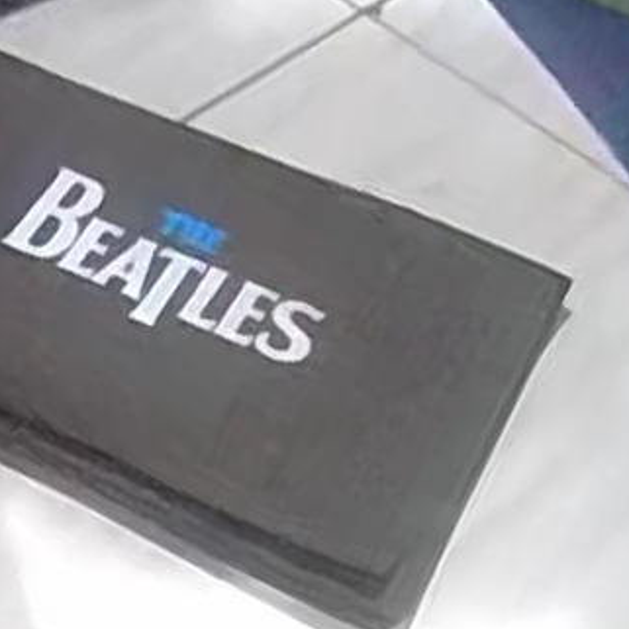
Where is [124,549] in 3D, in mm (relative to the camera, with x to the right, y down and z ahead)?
(-78, 97, 555)

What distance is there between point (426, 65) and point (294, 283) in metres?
0.210

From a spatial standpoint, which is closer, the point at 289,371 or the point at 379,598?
the point at 379,598

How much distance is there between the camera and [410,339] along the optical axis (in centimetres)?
62.4

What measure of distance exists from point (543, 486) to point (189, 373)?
16.4 centimetres

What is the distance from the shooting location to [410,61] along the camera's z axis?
0.799 meters

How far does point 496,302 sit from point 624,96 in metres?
0.314

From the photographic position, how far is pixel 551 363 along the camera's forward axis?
647 mm

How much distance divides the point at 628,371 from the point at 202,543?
0.225m

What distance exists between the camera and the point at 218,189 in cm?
68.0

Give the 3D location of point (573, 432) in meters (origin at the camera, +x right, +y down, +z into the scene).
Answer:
(0.117, 0.054, 0.633)

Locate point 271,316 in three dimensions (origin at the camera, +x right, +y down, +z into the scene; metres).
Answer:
(-0.020, 0.001, 0.632)

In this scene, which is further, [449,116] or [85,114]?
[449,116]

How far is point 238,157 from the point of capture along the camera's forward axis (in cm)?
69.0

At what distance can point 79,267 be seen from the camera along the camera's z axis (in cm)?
64.6

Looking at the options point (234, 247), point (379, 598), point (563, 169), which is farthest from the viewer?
point (563, 169)

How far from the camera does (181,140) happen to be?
0.698 meters

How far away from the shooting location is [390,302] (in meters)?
0.635

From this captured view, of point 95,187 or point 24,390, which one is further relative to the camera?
point 95,187

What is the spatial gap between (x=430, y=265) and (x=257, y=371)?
10.0 centimetres

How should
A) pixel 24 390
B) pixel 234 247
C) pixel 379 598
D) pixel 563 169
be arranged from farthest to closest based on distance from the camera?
pixel 563 169, pixel 234 247, pixel 24 390, pixel 379 598

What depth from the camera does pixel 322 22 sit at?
828mm

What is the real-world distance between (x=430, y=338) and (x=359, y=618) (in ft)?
0.474
